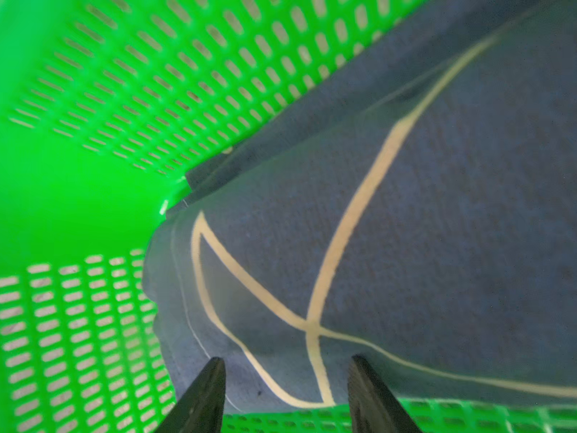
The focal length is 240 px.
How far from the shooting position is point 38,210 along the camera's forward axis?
132 millimetres

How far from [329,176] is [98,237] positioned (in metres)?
0.154

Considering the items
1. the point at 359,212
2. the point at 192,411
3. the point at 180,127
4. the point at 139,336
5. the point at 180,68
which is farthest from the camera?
the point at 139,336

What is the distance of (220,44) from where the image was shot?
99 millimetres

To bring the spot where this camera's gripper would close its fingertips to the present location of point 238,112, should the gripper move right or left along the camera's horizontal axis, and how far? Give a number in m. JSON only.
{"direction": "left", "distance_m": 0.027}

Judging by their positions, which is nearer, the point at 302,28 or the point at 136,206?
the point at 302,28

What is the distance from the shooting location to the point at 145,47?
97 millimetres

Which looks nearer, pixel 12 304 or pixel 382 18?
pixel 382 18

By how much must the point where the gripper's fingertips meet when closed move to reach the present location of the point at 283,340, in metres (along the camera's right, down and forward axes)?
(-0.002, -0.006, 0.005)

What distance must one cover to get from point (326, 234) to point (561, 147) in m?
0.067

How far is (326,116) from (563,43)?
0.072 m

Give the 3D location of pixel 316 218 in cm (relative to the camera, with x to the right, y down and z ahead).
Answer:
(1.0, 0.1, 9.1)

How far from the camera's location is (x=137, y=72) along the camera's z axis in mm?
105

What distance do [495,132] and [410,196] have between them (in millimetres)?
27

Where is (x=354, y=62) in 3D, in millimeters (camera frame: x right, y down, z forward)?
(28, -60, 105)

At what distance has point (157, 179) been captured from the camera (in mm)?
165

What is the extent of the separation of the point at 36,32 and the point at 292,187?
0.333 feet

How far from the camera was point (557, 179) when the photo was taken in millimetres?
64

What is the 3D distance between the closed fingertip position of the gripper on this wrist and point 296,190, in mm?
63

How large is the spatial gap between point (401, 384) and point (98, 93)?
0.546ft

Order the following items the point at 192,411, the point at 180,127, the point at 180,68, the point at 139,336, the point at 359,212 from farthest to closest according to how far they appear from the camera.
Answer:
the point at 139,336
the point at 180,127
the point at 180,68
the point at 359,212
the point at 192,411

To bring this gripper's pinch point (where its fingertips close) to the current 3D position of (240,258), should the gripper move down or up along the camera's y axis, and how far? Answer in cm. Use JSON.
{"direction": "up", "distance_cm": 3.7}

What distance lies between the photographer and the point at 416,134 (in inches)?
3.03

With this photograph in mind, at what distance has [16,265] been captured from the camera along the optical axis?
0.416 ft

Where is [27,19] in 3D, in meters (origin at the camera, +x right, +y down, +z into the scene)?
(-0.086, -0.060, 0.082)

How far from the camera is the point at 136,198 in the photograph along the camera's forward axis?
6.47 inches

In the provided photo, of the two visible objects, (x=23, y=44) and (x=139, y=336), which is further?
(x=139, y=336)
